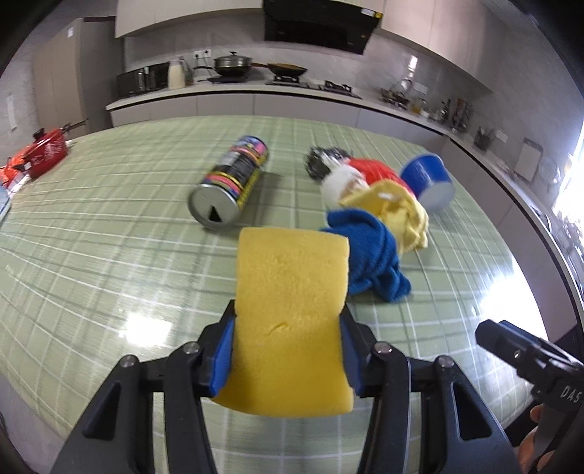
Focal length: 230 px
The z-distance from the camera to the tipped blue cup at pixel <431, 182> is 23.6 cm.
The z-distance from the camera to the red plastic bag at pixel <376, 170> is 21.8 cm.
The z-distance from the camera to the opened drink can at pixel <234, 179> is 19.8 cm.
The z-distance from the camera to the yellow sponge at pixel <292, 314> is 10.4 cm.
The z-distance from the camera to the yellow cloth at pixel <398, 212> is 19.1 cm.
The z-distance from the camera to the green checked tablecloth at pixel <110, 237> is 19.3 cm.
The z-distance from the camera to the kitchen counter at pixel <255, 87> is 125.3 cm.
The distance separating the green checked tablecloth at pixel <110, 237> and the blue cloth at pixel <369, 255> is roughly 26.3 cm.
